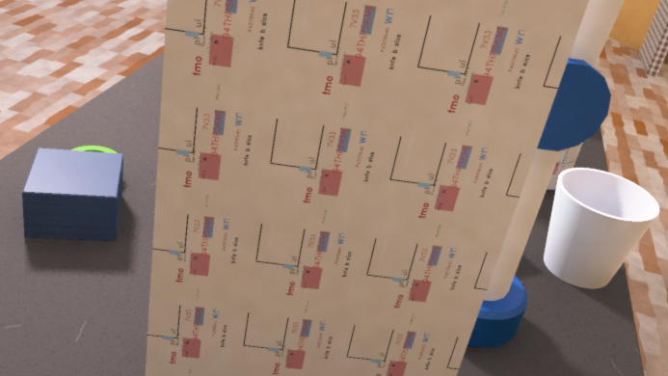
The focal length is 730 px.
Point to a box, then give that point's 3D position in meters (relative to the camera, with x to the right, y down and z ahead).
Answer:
[73,195], at (-0.199, 0.006, 0.555)

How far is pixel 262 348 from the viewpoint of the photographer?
429 mm

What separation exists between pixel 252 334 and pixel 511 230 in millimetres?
201

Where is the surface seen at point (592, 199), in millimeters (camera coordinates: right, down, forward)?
(237, 10, 673)

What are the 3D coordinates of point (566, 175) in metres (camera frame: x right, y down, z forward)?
(0.207, -0.011, 0.653)

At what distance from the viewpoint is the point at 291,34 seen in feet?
1.090

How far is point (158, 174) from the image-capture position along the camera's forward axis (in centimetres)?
36.7

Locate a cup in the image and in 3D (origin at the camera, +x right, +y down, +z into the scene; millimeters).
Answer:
(591,233), at (213, 38, 609)

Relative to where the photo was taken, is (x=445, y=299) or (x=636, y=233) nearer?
(x=445, y=299)

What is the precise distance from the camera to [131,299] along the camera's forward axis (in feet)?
1.734

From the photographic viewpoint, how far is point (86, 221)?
0.569 meters

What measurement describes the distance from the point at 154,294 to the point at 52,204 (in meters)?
0.195

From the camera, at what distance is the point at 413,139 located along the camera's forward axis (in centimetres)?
36.2

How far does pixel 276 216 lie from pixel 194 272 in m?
0.058

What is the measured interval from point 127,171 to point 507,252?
35.8cm

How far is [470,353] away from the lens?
54.3 centimetres

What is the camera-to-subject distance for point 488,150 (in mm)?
366

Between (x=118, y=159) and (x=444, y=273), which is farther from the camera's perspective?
(x=118, y=159)
